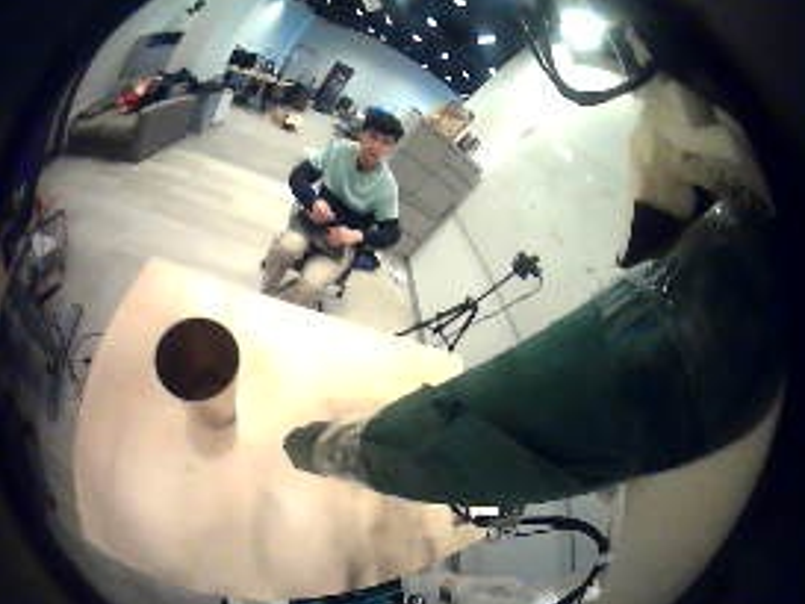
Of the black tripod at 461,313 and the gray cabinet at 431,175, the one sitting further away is the gray cabinet.
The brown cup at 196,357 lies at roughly 25.7 cm from the camera.
